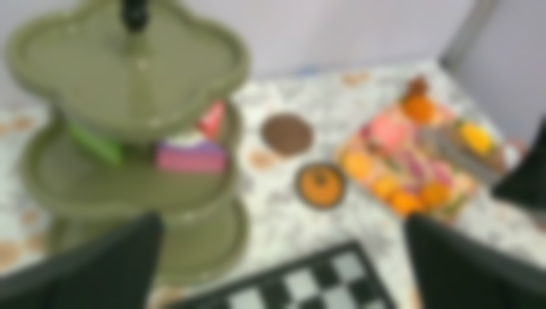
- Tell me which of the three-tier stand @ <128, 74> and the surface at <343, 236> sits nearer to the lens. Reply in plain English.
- The three-tier stand @ <128, 74>, I think.
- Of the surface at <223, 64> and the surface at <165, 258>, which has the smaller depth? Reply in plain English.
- Looks like the surface at <223, 64>.
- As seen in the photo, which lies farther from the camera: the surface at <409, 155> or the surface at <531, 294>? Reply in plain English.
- The surface at <409, 155> is more distant.
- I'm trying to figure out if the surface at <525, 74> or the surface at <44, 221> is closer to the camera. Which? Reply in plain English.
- I'd say the surface at <44, 221>.
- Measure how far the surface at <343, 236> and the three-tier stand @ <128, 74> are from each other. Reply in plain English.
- Best guess: 36.8 cm.
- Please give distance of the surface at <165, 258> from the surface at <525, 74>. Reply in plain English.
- 76.2 cm
